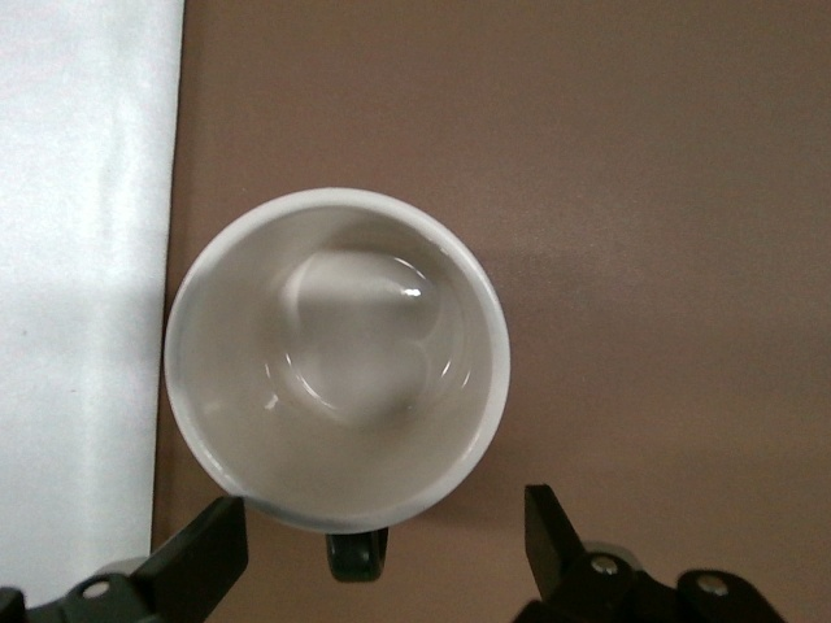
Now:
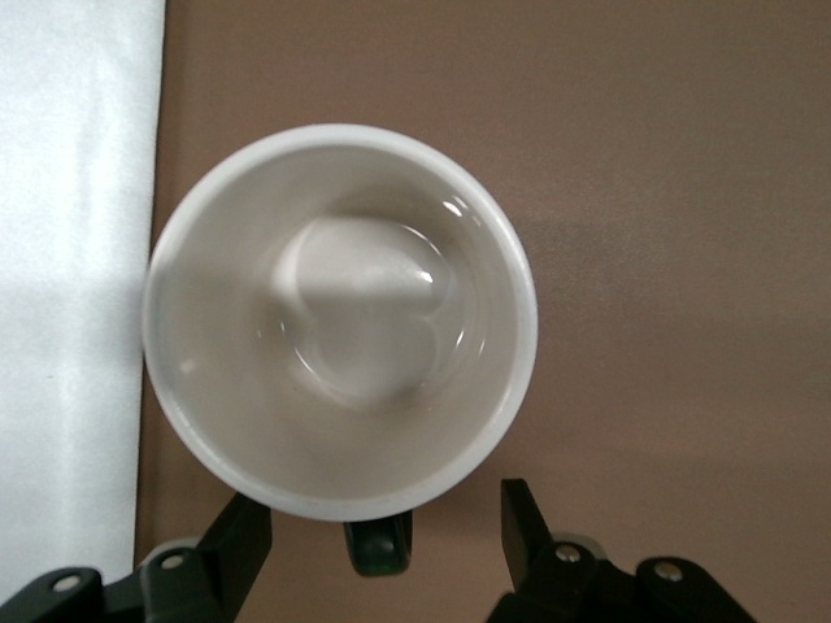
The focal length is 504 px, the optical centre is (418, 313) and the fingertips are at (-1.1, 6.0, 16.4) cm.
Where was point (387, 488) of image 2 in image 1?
[377, 503]
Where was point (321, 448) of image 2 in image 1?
[319, 461]
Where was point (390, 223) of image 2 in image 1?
[385, 255]
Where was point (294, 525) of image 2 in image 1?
[289, 534]
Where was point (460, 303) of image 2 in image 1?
[449, 327]
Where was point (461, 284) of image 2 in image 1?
[450, 314]
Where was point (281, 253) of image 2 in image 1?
[286, 281]
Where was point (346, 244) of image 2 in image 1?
[343, 275]
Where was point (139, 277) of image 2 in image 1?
[158, 300]
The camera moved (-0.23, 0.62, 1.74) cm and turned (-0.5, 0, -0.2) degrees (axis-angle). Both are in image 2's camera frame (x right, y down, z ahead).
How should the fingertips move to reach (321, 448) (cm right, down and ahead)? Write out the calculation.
Same point in image 1: (319, 461)
Lens distortion: small
Corrected for the turn = (319, 461) rotated by (0.5, 0, 0.2) degrees = (319, 456)
Disparity in y = 456 - 448 = 8 px, too small to triangulate
Depth by eye ≈ 15.9 cm
Right of the camera = (x - centre x) * depth / focal length = (321 - 418) * 15.9 / 504 = -3.1 cm
Down from the camera = (y - centre y) * depth / focal length = (448 - 313) * 15.9 / 504 = 4.3 cm
From the fingertips = (right, down, depth) - fingertips = (-3.1, 4.3, 15.9) - (-1.1, 6.0, 16.4) = (-2.0, -1.7, -0.5) cm
Between the fingers? maybe
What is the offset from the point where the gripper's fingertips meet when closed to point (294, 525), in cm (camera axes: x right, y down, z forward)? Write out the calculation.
Same point in image 1: (289, 534)
Lens distortion: small
Corrected for the turn = (289, 534) rotated by (0.5, 0, 0.2) degrees = (289, 528)
Disparity in x = 289 - 294 = -5 px, too small to triangulate
Depth by eye ≈ 21.0 cm
Right of the camera = (x - centre x) * depth / focal length = (294 - 418) * 21.0 / 504 = -5.2 cm
Down from the camera = (y - centre y) * depth / focal length = (525 - 313) * 21.0 / 504 = 8.8 cm
From the fingertips = (right, down, depth) - fingertips = (-5.2, 8.8, 21.0) - (-1.1, 6.0, 16.4) = (-4.1, 2.8, 4.6) cm
Between the fingers? no
